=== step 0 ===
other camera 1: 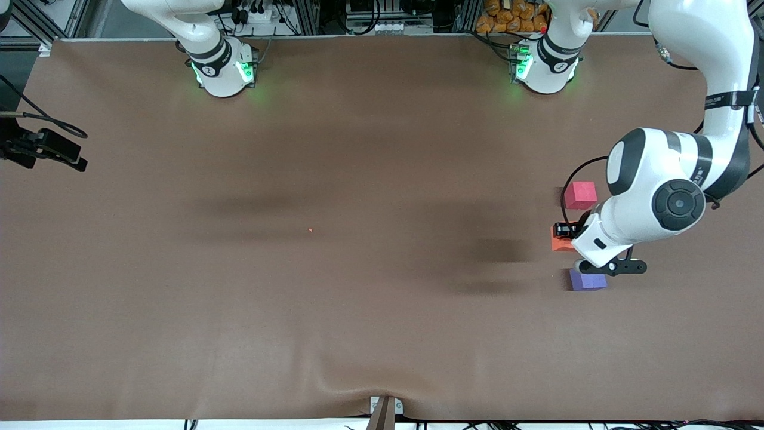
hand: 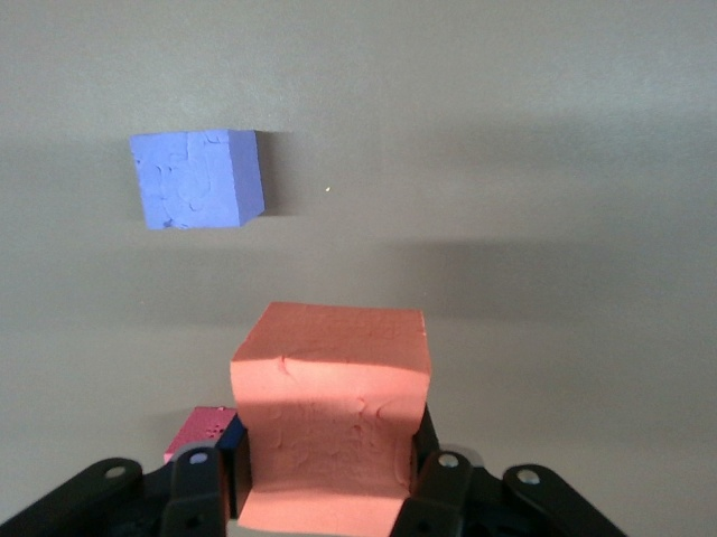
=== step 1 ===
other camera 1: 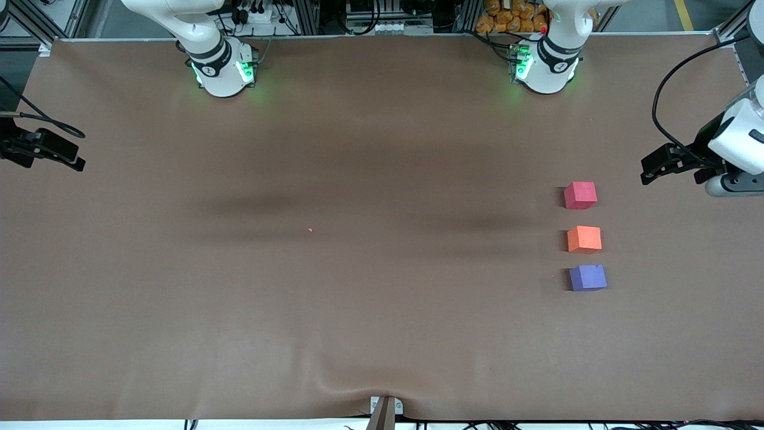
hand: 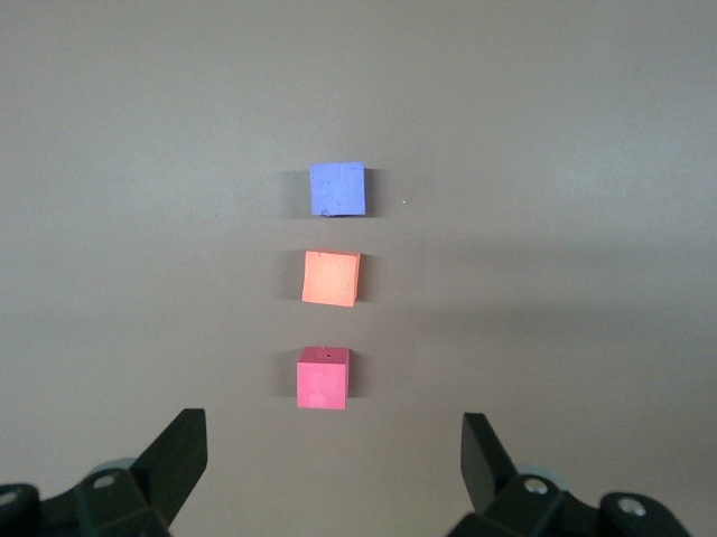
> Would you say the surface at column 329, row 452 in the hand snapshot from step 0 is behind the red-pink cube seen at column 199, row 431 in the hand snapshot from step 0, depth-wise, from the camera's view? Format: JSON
{"estimate": false}
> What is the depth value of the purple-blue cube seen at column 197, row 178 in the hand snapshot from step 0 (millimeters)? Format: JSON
{"estimate_mm": 263}
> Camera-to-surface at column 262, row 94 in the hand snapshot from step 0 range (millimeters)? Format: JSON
{"estimate_mm": 301}
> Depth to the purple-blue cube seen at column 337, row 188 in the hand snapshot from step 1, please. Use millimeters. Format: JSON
{"estimate_mm": 496}
